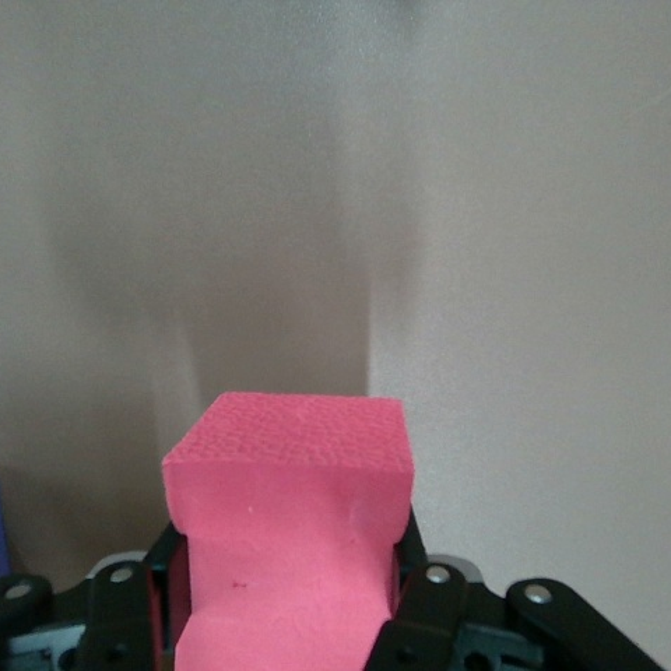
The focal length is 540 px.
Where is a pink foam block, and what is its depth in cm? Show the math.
Pixel: (290, 488)
Edge pixels: (183, 531), (401, 531)
Apparent size = 401 - 183 = 218 px
Actual size ≈ 5.2 cm
Depth = focal length * actual size / apparent size = 540 * 5.2 / 218 = 12.9 cm
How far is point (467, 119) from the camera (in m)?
0.205
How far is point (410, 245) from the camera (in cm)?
21.6
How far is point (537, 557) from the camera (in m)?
0.249
